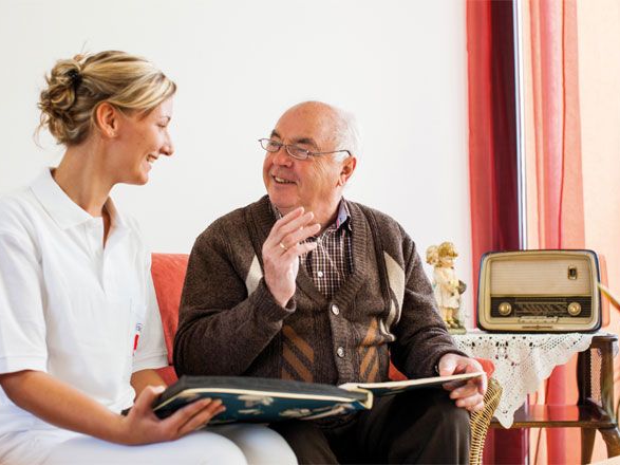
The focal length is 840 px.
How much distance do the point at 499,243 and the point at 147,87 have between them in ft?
7.39

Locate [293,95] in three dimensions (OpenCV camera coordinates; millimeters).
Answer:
(-60, -489, 3000)

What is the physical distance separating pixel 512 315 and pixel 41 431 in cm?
161

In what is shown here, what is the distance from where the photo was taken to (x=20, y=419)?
1.33 metres

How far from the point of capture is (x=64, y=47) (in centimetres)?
246

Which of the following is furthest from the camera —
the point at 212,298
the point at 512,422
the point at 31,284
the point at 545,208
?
the point at 545,208

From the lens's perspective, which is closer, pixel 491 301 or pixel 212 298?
pixel 212 298

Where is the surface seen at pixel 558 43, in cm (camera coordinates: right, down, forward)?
(96, -73, 326)

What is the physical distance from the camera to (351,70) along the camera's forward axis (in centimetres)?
319

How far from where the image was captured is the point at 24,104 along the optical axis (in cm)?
237

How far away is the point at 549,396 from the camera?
324 cm

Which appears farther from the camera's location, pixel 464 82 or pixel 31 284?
pixel 464 82

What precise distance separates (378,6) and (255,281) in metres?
1.83

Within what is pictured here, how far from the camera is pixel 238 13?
9.41 ft

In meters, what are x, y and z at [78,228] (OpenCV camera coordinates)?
(-0.41, -0.01, 1.47)

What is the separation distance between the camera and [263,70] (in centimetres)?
293

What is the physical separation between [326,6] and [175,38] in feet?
2.28

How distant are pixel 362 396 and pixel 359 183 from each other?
1.92 metres

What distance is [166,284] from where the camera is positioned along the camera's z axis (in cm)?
222

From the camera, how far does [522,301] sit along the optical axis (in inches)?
101

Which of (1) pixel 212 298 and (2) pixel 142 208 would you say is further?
(2) pixel 142 208

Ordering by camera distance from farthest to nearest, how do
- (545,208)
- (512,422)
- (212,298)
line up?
(545,208), (512,422), (212,298)

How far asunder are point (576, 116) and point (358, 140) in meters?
1.47
